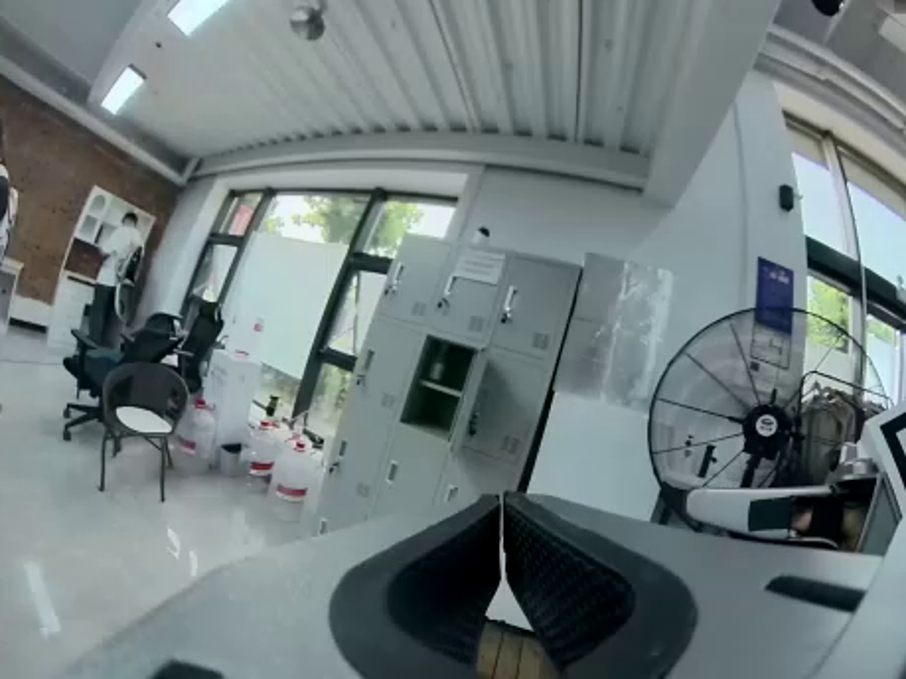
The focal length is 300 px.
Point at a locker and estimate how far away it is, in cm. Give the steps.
Location: (535, 289)
Edge pixels: (521, 351), (544, 261)
Size in the image = √((544 − 521)² + (351 − 261)²) = 93 px
Actual size ≈ 41.2 cm
Depth = focal length × actual size / size in the image = 300 × 41.2 / 93 = 132.9 cm
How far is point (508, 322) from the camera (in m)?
1.26
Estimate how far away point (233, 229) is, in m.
2.83
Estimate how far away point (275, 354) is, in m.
2.42
